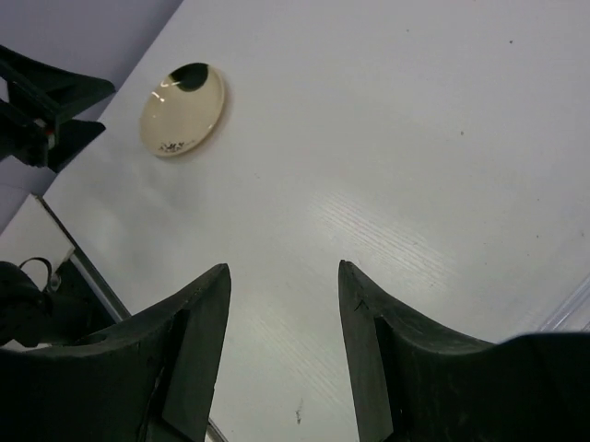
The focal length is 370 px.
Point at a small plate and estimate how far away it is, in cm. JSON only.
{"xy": [182, 109], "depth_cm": 53.6}
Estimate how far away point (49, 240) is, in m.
0.576
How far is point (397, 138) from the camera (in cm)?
38.5
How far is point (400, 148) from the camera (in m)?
0.380
